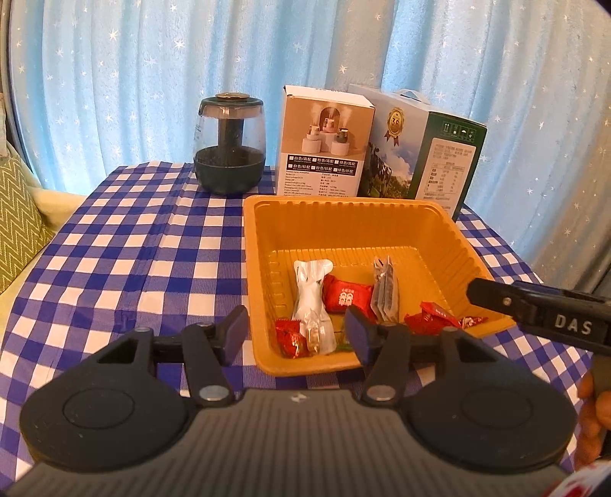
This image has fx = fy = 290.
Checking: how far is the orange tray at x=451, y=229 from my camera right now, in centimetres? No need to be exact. About 34cm
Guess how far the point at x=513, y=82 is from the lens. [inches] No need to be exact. About 20in
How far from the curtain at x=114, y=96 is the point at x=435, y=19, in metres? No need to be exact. About 0.90m
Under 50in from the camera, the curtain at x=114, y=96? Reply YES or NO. YES
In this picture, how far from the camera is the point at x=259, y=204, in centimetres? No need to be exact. About 32cm
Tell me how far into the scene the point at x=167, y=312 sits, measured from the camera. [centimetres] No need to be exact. About 27cm
